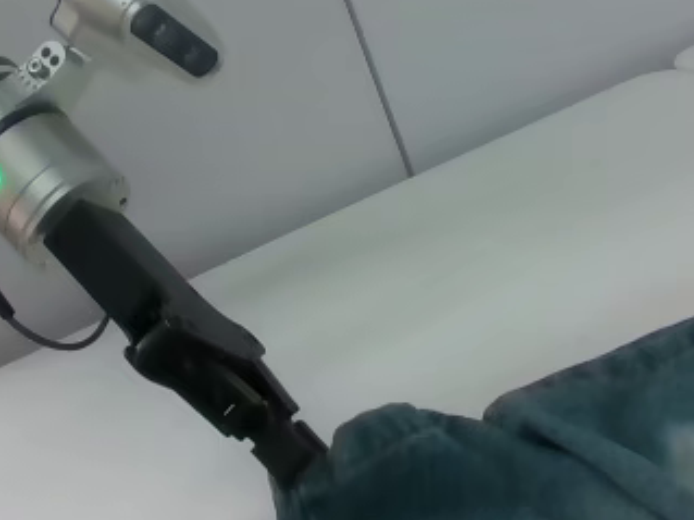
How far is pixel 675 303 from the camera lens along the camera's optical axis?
2.054ft

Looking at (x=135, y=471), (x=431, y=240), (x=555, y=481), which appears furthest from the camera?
(x=431, y=240)

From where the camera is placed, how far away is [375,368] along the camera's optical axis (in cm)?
67.4

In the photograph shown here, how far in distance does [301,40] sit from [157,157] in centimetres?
12.6

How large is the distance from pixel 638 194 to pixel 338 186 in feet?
0.80

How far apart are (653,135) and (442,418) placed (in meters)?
0.35

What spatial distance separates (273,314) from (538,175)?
19.3 centimetres

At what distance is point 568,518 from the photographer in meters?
0.49

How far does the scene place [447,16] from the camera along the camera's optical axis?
0.92m

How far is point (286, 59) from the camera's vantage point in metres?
0.89

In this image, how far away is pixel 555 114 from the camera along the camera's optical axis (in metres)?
0.96

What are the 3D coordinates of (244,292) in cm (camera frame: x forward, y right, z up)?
(83.5, -6.5, -2.1)

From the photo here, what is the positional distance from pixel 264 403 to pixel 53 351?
36.7cm

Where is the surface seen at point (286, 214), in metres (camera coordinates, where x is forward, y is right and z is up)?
(0.923, -0.043, 0.032)

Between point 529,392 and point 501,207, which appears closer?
point 529,392

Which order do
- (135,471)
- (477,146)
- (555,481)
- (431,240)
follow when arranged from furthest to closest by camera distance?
(477,146)
(431,240)
(135,471)
(555,481)

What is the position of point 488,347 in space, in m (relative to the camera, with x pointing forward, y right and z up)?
(0.652, 0.069, -0.042)

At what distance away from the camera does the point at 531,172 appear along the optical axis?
84.9 centimetres

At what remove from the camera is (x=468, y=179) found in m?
0.88

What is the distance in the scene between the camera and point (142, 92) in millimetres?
866

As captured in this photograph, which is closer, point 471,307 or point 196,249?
point 471,307

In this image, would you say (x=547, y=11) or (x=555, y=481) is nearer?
(x=555, y=481)

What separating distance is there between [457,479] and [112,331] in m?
0.39
